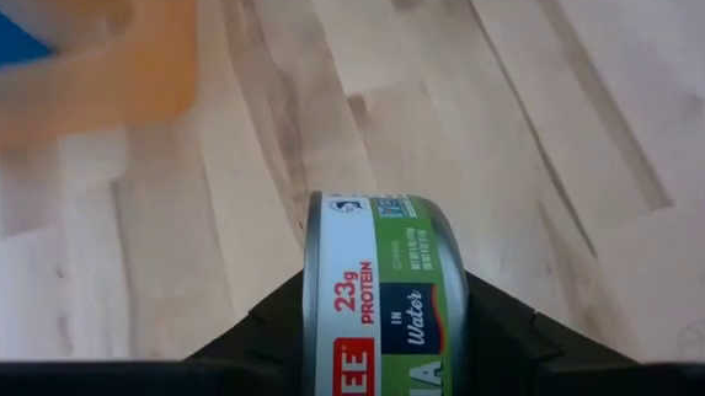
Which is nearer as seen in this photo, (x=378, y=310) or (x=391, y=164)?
(x=378, y=310)

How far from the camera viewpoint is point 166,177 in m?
0.23

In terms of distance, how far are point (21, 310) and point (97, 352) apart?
55mm

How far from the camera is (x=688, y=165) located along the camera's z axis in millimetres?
194

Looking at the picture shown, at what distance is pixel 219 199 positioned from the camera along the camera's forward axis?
8.59 inches

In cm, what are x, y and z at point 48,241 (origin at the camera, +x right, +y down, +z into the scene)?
(-17.5, 2.5, 22.3)

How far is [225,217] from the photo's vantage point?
215 mm

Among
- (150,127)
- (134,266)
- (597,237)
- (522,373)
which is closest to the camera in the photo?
(522,373)

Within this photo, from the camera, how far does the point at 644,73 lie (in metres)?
0.21

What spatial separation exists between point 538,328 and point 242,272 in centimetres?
16.3

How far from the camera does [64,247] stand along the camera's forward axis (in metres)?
0.22

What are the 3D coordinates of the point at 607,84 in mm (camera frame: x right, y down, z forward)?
(134, -60, 212)

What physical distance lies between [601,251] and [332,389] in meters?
0.17

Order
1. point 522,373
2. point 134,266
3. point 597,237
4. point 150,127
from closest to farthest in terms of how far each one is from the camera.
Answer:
point 522,373
point 597,237
point 134,266
point 150,127

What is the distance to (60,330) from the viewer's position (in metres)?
0.21

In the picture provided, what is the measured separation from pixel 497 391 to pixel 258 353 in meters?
0.04

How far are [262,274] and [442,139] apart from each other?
11.8cm

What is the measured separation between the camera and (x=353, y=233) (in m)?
0.09

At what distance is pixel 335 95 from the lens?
0.23 metres

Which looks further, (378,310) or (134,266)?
(134,266)

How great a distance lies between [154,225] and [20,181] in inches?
3.86

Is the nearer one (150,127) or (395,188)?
(395,188)

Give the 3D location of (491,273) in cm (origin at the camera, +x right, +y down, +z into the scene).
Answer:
(6.6, 3.6, 19.0)
